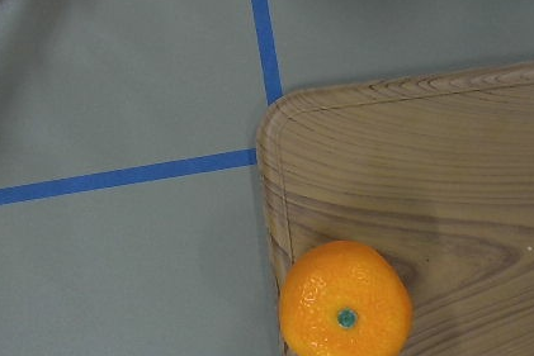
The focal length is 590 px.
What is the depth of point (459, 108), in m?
0.34
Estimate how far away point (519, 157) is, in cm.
34.3
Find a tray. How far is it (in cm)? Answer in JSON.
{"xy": [518, 189], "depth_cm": 34.3}
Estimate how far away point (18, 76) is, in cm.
36.8
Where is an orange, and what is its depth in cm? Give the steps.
Location: (345, 303)
Endpoints: (299, 355), (390, 265)
Apparent size = √((390 - 299)² + (355 - 265)²) = 128 px
Actual size ≈ 6.6 cm
Depth = focal length × actual size / apparent size = 590 × 6.6 / 128 = 30.4 cm
